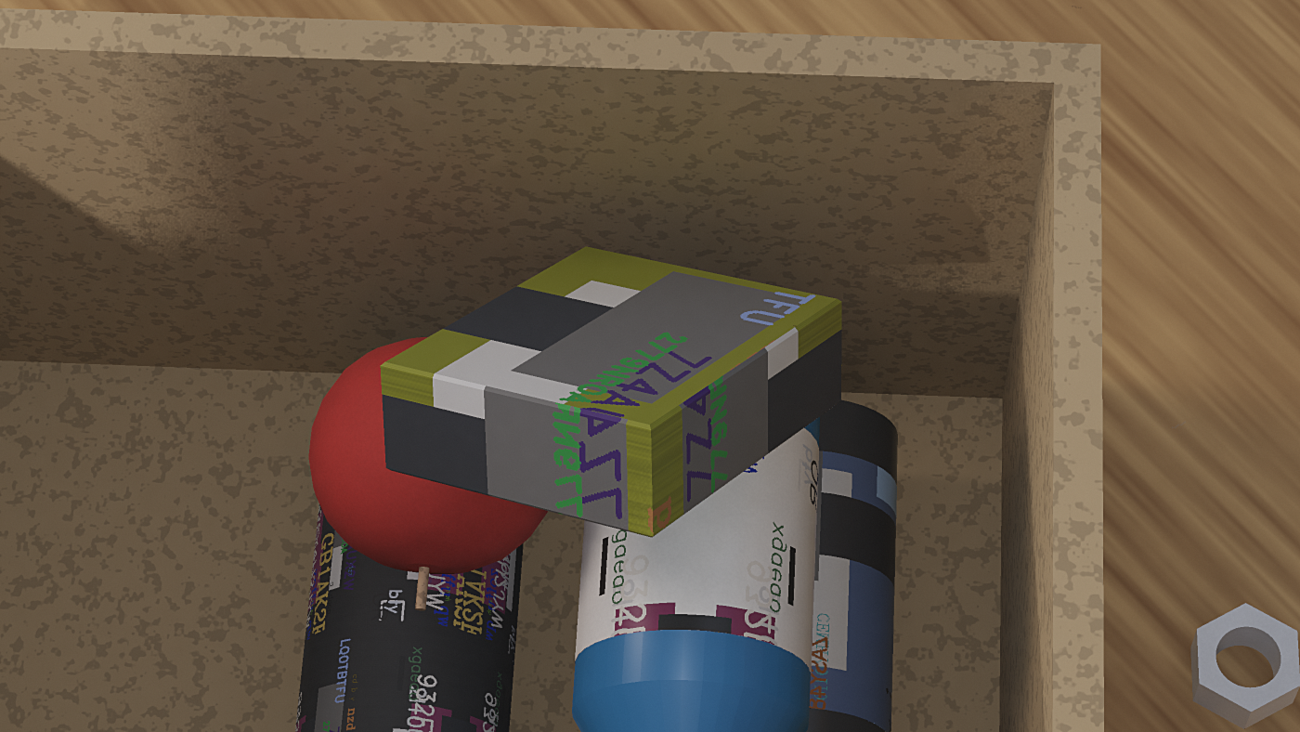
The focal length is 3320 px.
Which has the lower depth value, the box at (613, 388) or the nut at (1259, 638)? the box
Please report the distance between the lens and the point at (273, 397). 89.9 cm
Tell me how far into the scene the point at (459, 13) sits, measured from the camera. 95.4 cm
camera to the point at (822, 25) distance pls 94.9 cm
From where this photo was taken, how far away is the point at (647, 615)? 76.9 cm
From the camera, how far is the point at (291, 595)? 87.4 cm
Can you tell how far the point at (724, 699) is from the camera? 76.1 cm
